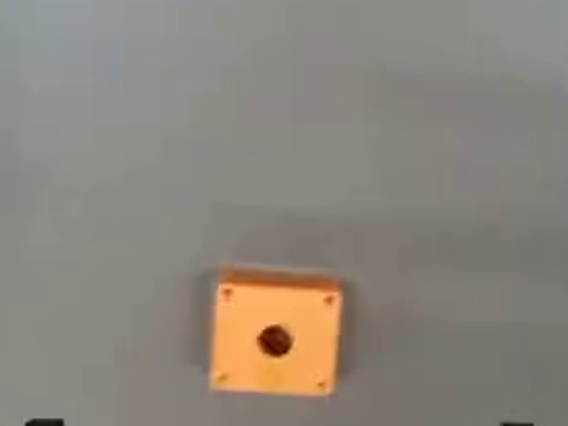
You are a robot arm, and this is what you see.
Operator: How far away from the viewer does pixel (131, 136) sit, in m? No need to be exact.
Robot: 0.47 metres
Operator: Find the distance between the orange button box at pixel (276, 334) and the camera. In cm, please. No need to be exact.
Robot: 46 centimetres
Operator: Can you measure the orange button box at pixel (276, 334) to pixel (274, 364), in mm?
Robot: 19 millimetres
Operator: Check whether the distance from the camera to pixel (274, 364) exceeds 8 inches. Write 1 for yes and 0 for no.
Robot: 1
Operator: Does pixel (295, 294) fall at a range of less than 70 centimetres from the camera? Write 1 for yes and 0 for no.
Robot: 1
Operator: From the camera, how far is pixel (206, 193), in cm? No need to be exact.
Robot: 47 centimetres
